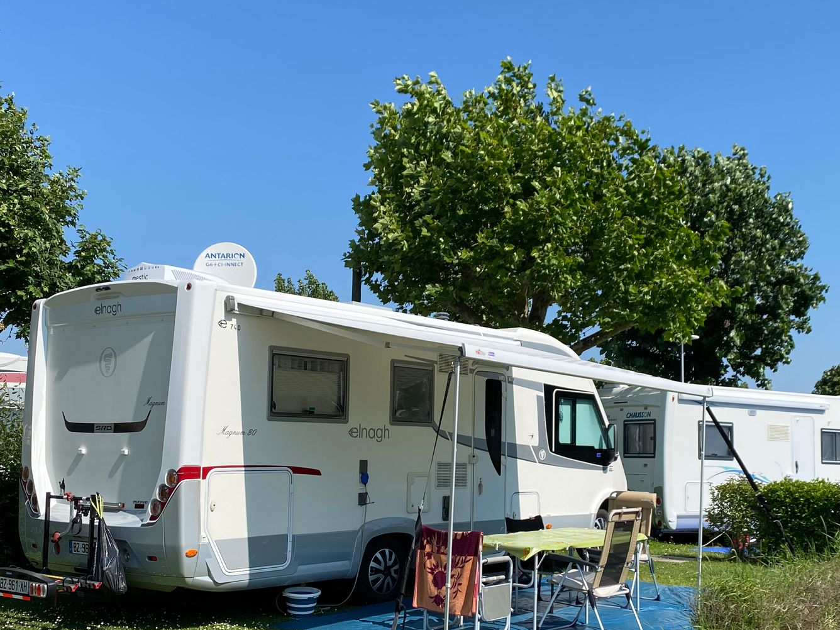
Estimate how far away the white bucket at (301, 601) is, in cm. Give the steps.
Opposite edges: (281, 594), (320, 594)
Real span ≈ 33.7 cm
Span in the image = 320 − 281 = 39 px
Focal length ≈ 920 px
Distance from the camera = focal length × real span / span in the image = 920 × 33.7 / 39 = 795.0 cm
